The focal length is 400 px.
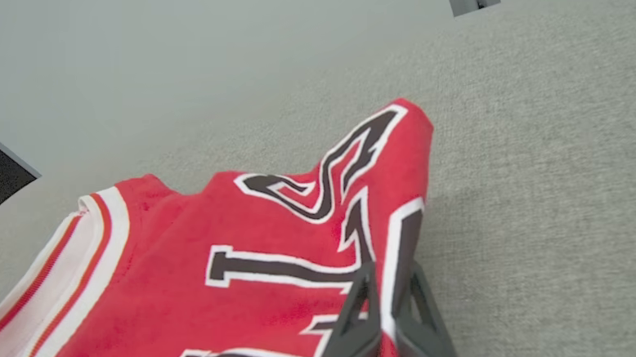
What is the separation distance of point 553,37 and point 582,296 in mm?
162

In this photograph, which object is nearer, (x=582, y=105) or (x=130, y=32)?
(x=582, y=105)

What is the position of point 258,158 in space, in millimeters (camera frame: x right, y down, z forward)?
(-35, -11, 257)

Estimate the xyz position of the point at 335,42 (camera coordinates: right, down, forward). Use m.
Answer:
(0.029, -0.204, 0.647)

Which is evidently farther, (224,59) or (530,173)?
(224,59)

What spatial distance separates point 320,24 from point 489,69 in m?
0.463

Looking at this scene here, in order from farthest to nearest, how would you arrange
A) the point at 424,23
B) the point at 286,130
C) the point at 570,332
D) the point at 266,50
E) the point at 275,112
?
the point at 266,50 > the point at 424,23 > the point at 275,112 > the point at 286,130 > the point at 570,332

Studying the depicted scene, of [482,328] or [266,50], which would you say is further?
[266,50]

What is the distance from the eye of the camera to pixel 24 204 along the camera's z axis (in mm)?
461

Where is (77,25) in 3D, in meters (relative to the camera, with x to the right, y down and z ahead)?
(-0.383, -0.243, 0.749)

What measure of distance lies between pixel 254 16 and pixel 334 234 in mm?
588

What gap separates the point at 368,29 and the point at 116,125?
1.783 feet

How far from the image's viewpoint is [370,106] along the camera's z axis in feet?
0.790

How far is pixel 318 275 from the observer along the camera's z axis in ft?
0.421

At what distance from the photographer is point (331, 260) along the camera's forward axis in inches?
5.11

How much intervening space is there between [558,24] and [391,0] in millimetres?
406

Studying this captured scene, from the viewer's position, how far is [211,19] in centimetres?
67.8

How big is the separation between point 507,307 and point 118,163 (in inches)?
14.91

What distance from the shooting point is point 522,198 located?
0.134 metres

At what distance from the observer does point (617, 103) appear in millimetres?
147

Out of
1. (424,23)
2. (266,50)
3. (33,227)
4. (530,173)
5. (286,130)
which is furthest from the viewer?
(266,50)

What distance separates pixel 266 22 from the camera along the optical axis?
25.93 inches

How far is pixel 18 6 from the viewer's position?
752mm
